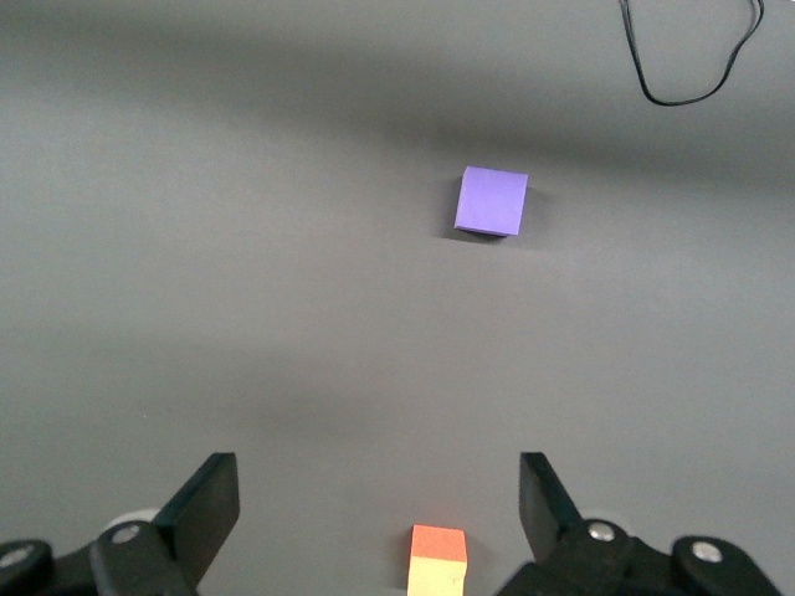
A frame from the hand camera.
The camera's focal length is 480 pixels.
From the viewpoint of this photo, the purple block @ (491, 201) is 478 millimetres away.
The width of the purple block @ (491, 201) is 65 millimetres.
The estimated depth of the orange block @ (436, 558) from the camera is 519 millimetres.
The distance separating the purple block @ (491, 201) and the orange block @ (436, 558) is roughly 384 millimetres.
